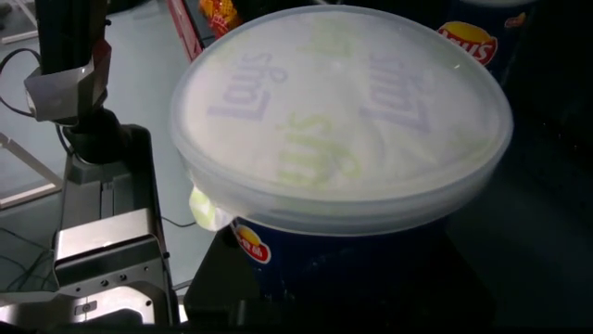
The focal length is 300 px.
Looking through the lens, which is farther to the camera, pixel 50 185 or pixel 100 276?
pixel 50 185

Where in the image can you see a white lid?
(343,110)

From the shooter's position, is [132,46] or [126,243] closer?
[126,243]

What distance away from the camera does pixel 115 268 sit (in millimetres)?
471

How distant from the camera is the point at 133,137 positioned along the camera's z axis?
1.975 ft

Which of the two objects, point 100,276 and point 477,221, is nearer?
point 477,221

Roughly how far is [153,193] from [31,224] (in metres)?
1.461

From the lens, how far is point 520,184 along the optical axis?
35.3 centimetres

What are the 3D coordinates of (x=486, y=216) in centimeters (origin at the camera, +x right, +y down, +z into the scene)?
(21.5, 5.6, 33.7)

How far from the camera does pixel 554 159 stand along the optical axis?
1.104ft

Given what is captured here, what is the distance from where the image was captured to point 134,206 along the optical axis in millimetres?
513

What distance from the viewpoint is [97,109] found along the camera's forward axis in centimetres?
50.4

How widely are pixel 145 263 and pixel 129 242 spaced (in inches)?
1.59

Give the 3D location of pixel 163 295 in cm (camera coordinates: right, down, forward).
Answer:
(-19.1, 18.9, 44.6)

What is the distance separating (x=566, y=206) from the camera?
12.90 inches

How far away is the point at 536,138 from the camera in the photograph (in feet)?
1.147

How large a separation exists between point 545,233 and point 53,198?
1.979 m

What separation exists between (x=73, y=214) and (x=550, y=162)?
0.676 metres
